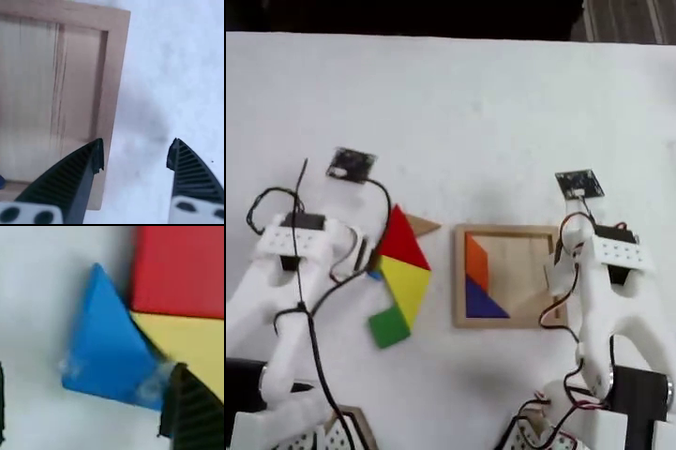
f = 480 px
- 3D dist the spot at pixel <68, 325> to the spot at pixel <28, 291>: 1.4 cm
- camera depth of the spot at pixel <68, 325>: 13.4 cm
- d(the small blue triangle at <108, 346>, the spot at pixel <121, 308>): 1.1 cm
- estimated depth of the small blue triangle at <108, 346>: 12.7 cm
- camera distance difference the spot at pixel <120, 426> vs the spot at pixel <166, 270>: 2.2 cm
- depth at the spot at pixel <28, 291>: 13.0 cm
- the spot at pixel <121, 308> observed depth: 12.4 cm
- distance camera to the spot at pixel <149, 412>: 14.4 cm
